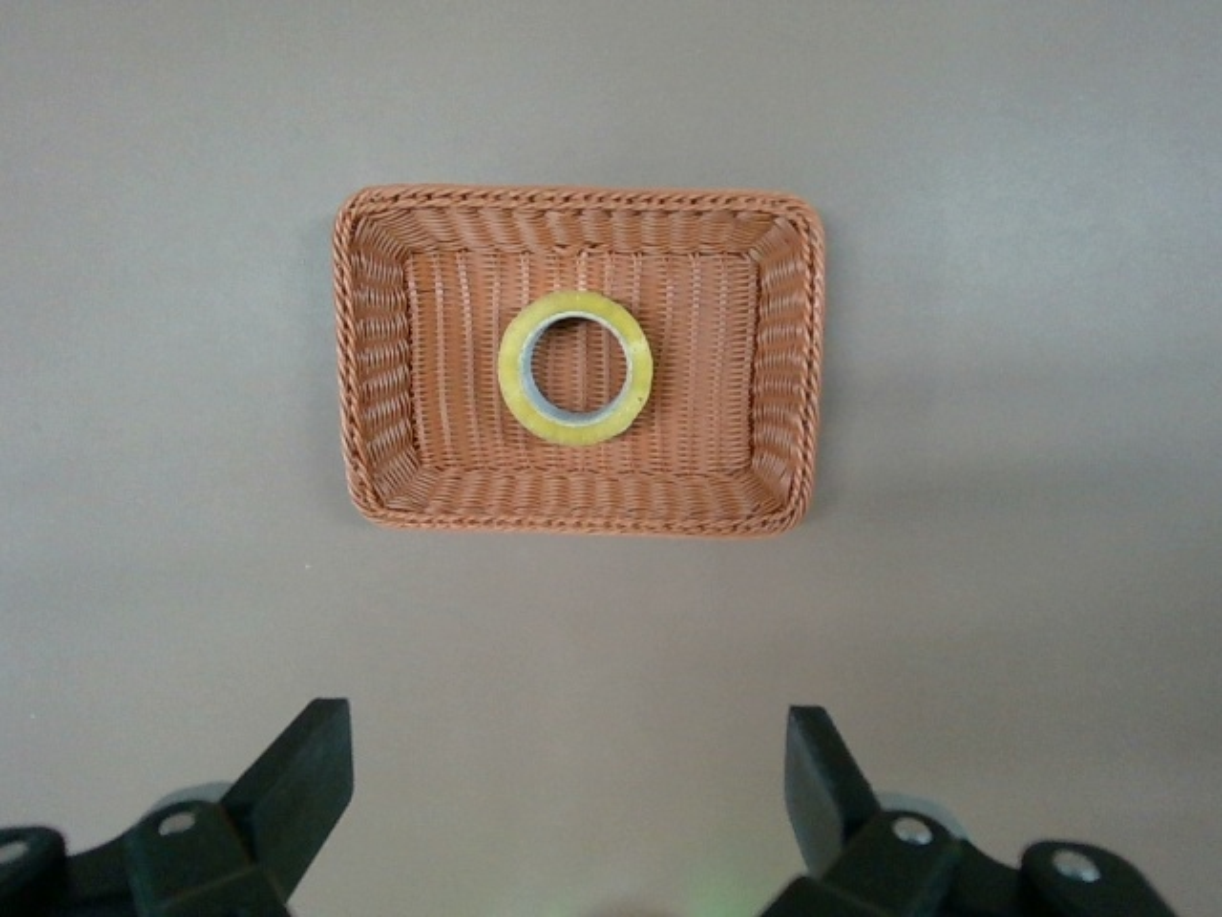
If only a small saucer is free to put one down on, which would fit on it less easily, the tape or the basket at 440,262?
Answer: the basket
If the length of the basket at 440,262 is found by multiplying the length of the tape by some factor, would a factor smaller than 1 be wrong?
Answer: yes
